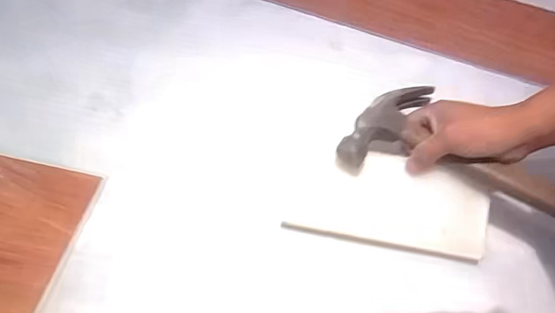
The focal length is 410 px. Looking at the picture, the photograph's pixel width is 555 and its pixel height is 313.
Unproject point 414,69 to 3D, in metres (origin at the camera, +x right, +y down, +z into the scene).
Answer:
(0.217, -0.137, 0.644)

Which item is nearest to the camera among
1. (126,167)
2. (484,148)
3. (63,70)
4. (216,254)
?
(484,148)

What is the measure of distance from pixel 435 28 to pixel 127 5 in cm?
50.4

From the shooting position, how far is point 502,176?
0.442m

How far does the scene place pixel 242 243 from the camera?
0.496 metres

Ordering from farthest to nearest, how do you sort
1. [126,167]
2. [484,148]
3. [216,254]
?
[126,167]
[216,254]
[484,148]

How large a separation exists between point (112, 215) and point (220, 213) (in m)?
0.128

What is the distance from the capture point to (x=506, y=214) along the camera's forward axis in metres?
0.507

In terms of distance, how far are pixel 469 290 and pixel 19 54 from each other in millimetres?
697

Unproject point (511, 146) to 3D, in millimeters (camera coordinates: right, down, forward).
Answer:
(240, -10, 418)

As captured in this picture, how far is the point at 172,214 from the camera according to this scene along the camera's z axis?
506 millimetres

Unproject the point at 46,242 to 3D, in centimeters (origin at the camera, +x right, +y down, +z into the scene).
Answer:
(-26.6, 9.9, 49.0)

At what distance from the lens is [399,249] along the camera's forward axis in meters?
0.482

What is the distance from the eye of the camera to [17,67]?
62.1cm

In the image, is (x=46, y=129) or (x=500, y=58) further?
(x=500, y=58)

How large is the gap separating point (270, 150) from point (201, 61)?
179 millimetres

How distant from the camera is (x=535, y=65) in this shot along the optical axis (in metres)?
0.616

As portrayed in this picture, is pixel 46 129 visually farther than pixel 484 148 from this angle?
Yes

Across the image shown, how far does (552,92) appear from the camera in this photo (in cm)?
39.9

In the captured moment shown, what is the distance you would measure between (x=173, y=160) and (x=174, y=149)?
0.057ft

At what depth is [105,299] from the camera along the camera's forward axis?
460 mm

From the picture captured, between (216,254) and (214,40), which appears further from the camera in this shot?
(214,40)

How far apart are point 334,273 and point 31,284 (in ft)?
1.099
